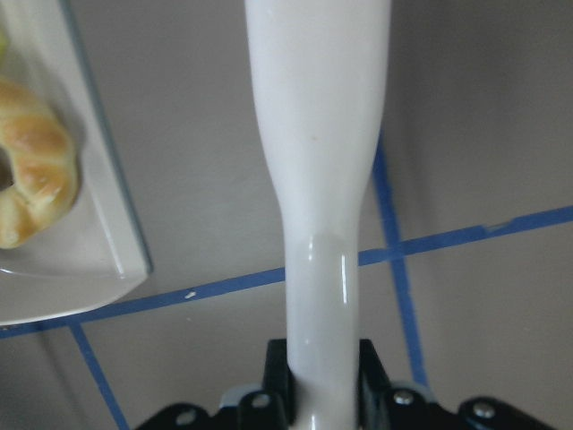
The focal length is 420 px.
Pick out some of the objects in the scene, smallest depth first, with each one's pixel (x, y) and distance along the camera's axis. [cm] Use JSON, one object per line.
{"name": "brown bread ring", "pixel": [40, 153], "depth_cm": 24.1}
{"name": "white tray", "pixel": [95, 255], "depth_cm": 28.4}

